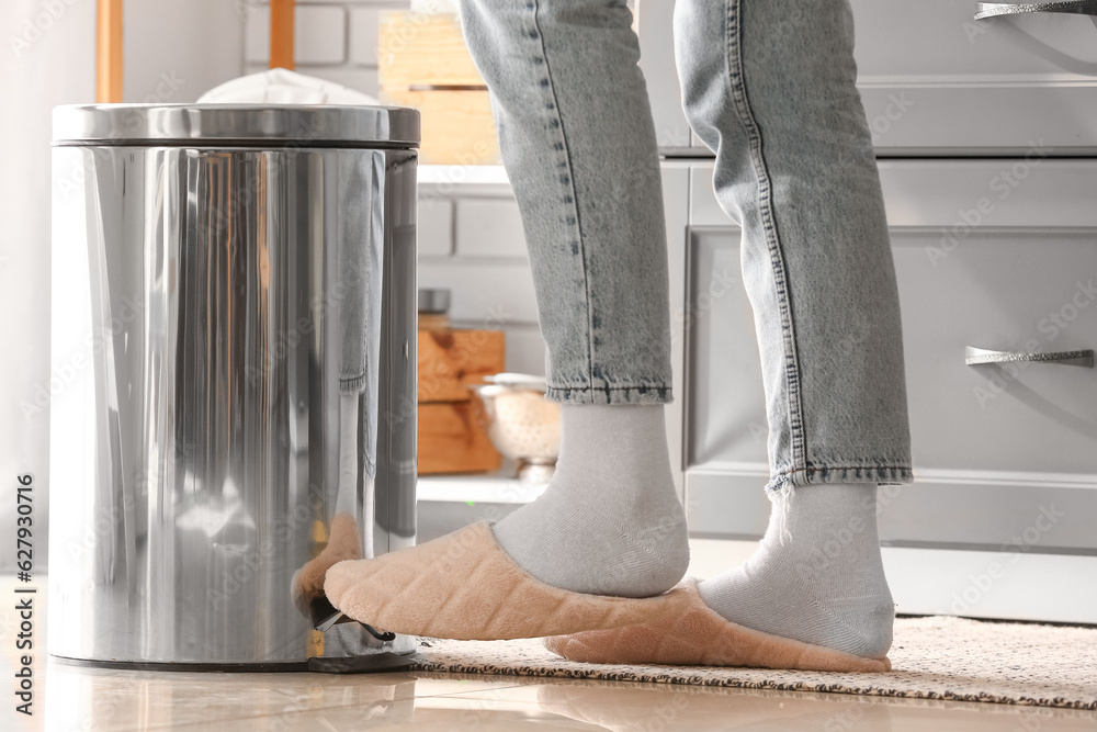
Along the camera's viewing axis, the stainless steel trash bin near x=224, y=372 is 57 inches out.
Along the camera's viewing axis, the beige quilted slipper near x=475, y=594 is 55 inches out.
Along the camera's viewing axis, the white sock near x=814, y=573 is 58 inches out.
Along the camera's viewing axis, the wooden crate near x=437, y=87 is 93 inches out.
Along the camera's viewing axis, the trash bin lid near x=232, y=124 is 57 inches out.
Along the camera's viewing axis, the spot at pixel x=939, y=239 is 73 inches out.
